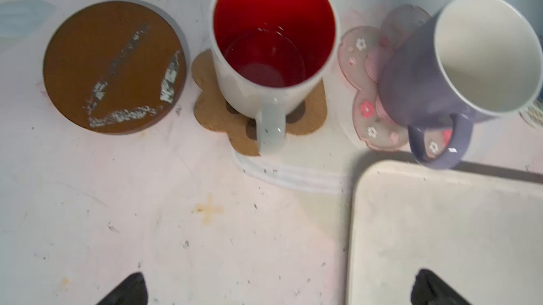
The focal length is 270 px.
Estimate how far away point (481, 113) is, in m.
0.188
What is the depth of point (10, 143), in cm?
21.0
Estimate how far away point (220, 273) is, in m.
0.220
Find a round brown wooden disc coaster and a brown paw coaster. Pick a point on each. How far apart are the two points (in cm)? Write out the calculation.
Round brown wooden disc coaster: pixel (115, 59), depth: about 22.5 cm
Brown paw coaster: pixel (217, 116), depth: about 23.7 cm
Difference in the image plane: about 9.3 cm
Depth difference = 23.7 - 22.5 = 1.2 cm
Distance = sqrt(difference in the image plane^2 + depth difference^2) = sqrt(9.3^2 + 1.2^2) = 9.4 cm
